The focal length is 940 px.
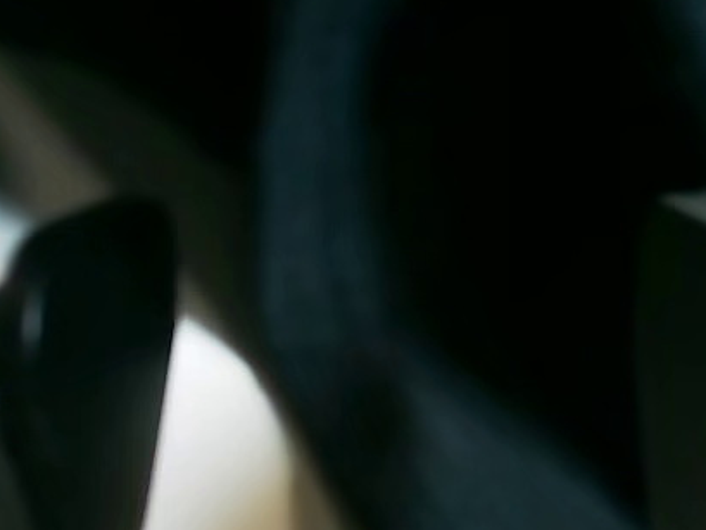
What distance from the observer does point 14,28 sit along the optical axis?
13.2 centimetres

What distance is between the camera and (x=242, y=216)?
131 millimetres

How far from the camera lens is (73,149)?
0.445 ft

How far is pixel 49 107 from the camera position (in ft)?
0.446

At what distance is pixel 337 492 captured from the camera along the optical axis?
147mm

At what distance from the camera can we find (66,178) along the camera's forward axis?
0.447 feet
